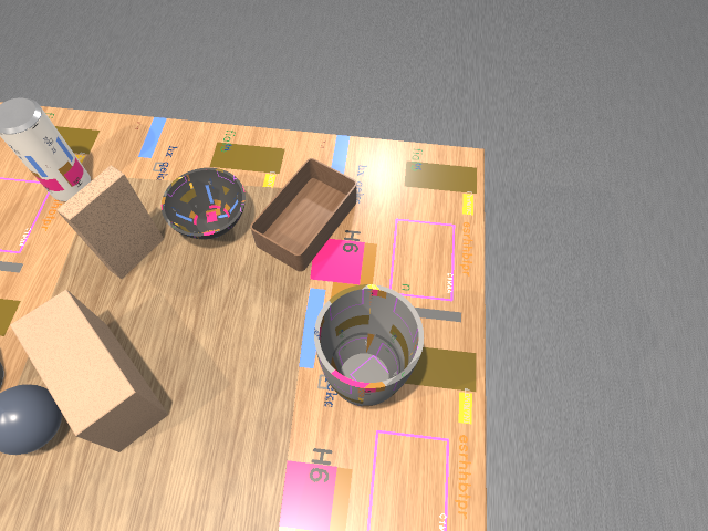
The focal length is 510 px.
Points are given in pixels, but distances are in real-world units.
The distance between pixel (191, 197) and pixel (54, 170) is 16 centimetres.
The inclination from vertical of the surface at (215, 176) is 21°.
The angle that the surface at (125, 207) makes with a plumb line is 0°.
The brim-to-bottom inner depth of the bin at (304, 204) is 4 centimetres.
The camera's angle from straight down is 28°.
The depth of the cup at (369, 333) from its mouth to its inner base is 13 centimetres.
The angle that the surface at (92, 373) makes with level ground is 0°.
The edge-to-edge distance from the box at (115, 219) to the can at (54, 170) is 11 centimetres.
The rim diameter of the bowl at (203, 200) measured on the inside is 9 centimetres.
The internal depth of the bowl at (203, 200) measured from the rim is 5 centimetres.
